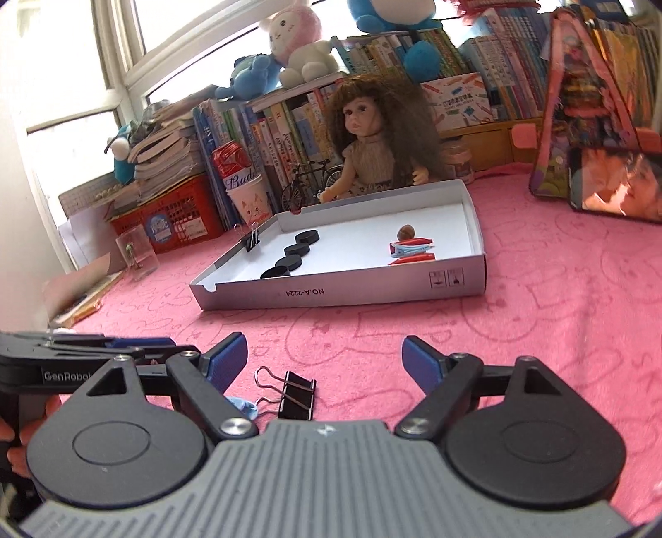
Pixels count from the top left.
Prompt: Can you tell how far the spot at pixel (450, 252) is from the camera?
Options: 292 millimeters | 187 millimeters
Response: 292 millimeters

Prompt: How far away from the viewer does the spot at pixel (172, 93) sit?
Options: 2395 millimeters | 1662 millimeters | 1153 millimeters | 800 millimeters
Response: 800 millimeters

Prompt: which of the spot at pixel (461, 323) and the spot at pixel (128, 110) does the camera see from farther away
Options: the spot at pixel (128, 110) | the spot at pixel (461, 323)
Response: the spot at pixel (128, 110)

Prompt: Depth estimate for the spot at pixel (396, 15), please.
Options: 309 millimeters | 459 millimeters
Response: 459 millimeters

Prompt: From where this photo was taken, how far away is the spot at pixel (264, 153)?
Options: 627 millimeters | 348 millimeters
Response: 627 millimeters

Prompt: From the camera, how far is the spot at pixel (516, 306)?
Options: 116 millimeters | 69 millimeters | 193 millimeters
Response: 193 millimeters

